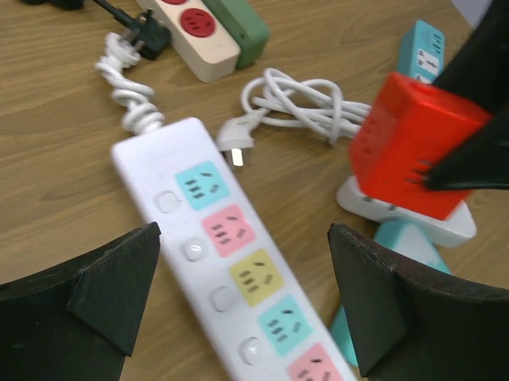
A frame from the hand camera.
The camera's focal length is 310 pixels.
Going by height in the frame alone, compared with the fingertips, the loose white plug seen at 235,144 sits higher.
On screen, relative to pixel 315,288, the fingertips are higher.
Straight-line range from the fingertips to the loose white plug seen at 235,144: 14 cm.
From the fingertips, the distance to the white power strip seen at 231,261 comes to 10 cm.
